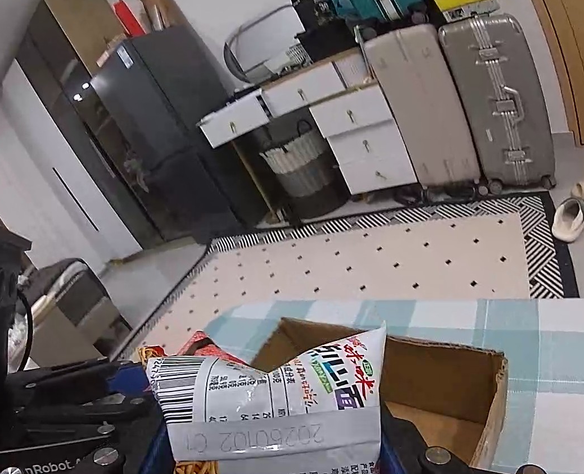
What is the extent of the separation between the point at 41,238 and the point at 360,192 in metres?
3.081

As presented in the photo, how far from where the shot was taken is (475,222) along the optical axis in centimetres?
122.2

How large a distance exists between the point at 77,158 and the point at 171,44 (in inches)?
55.79

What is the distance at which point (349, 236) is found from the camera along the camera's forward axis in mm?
1562

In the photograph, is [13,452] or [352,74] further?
[352,74]

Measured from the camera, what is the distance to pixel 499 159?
123.8cm

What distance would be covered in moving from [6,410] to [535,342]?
0.405 m

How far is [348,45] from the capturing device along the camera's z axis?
1358 mm

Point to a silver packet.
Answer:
(277, 444)

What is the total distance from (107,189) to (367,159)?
2.216 m

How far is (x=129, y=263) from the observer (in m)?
3.134

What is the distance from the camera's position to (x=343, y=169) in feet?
5.463

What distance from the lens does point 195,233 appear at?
2423 mm

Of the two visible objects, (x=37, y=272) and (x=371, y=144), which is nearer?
(x=371, y=144)

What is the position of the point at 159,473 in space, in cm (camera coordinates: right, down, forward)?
(-3.3, 5.7, 6.6)

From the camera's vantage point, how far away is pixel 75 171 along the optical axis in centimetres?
267.5

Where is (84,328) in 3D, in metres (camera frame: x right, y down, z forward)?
(-1.120, 0.452, 1.572)

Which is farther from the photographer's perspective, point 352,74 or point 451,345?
point 352,74
